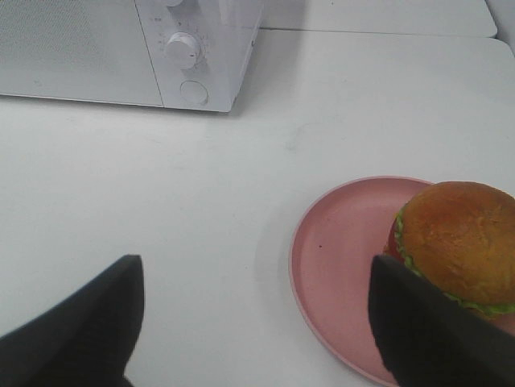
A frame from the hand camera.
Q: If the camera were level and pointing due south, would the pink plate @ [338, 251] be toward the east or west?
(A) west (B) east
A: (A)
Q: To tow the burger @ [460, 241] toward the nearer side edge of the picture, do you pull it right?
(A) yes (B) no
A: (A)
